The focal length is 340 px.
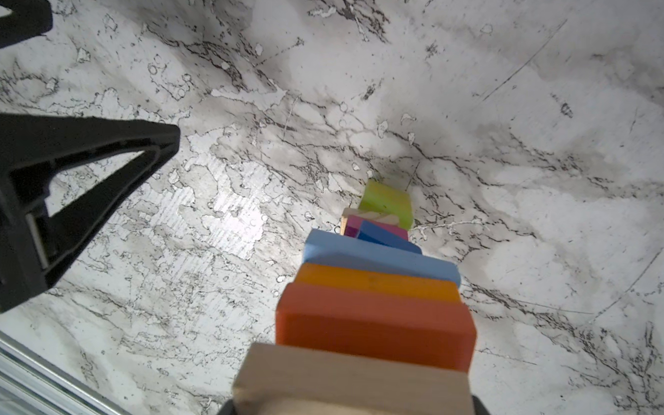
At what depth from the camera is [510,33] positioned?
0.602 ft

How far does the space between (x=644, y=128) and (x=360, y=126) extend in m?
0.166

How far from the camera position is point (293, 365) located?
0.281 ft

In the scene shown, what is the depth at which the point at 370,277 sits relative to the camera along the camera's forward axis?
4.53 inches

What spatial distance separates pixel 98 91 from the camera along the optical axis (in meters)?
0.235

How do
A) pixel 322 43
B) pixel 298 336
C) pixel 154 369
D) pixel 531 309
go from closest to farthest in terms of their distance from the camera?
pixel 298 336
pixel 322 43
pixel 531 309
pixel 154 369

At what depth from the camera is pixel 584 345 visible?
0.230 m

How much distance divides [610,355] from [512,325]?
7.6cm

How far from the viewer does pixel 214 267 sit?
0.262 meters

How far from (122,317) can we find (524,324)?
0.324 metres

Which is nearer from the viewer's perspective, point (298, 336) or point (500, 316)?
point (298, 336)

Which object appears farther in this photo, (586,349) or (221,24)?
(586,349)

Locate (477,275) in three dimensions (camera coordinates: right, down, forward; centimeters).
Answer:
(10.3, 4.5, 22.8)

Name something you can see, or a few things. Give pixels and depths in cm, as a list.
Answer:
- plank (351, 394): 7.9 cm

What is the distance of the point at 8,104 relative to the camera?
249mm

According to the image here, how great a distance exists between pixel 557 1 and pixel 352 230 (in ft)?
0.525

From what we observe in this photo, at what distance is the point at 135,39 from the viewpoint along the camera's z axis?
0.724ft

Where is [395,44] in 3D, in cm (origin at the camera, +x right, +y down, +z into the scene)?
(3.7, -8.7, 19.5)
